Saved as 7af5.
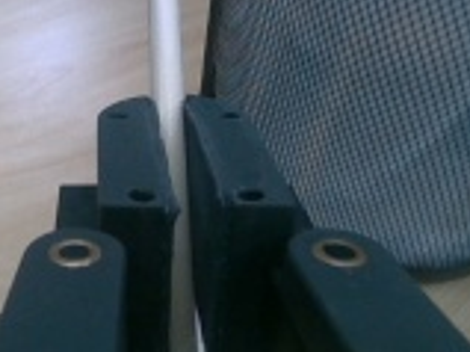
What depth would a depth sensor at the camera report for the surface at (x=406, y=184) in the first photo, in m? 0.299
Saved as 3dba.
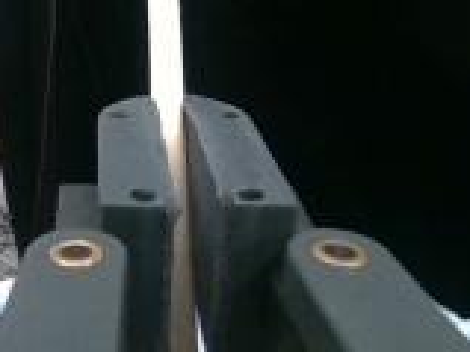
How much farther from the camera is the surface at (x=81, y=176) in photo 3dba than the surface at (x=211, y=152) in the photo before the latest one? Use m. 1.520
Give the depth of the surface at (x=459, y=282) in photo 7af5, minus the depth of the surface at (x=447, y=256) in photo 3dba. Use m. -0.865
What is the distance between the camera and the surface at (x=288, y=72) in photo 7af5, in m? 0.286
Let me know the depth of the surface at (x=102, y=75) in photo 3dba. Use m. 1.549
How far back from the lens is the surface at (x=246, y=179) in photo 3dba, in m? 0.085
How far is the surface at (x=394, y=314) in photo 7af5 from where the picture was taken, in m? 0.066
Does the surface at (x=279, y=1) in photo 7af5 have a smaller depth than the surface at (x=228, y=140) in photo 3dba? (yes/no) No.
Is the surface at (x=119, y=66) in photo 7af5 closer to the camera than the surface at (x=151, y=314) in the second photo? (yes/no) No.
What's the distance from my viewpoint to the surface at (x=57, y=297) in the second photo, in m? 0.063
